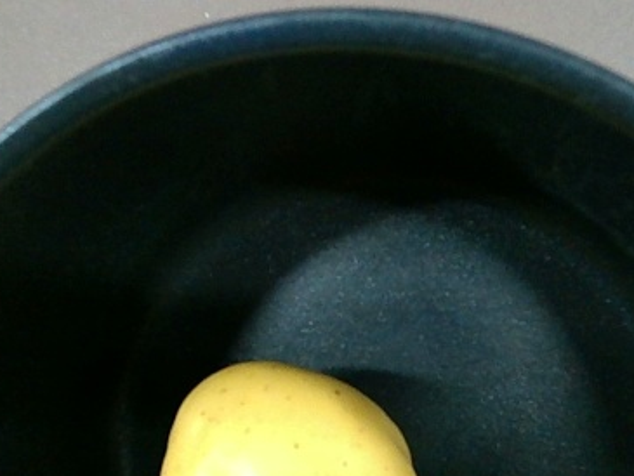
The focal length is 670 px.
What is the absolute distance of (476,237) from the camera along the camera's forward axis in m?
0.169

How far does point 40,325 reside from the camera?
14.7 centimetres

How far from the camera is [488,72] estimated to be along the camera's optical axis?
91mm

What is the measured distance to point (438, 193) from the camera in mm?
170

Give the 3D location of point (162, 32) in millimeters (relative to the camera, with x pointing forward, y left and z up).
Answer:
(198, 44, 58)

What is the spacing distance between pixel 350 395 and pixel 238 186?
6.1 cm

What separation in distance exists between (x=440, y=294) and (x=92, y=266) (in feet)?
0.277

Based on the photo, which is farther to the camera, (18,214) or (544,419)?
(544,419)

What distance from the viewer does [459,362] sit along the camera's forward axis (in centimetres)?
16.9

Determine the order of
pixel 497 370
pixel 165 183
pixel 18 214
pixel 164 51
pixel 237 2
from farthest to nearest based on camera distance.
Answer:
1. pixel 237 2
2. pixel 497 370
3. pixel 165 183
4. pixel 18 214
5. pixel 164 51

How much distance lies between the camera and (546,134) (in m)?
0.108

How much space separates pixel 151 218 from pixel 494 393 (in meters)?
0.094

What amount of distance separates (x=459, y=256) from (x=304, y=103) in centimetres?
6.9

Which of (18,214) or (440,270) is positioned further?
(440,270)

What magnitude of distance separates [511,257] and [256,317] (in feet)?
0.226

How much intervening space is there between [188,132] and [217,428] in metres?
0.057

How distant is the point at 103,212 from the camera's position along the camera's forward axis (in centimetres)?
14.0

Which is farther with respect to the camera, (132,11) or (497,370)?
(132,11)

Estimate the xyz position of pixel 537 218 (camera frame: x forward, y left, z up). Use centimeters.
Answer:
(16.2, -5.3, 0.5)

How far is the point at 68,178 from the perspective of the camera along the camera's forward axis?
0.119 meters

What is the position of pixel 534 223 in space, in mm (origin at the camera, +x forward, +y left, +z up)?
(163, -53, 3)

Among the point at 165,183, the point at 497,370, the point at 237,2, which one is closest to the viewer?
the point at 165,183

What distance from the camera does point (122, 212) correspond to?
5.76 inches
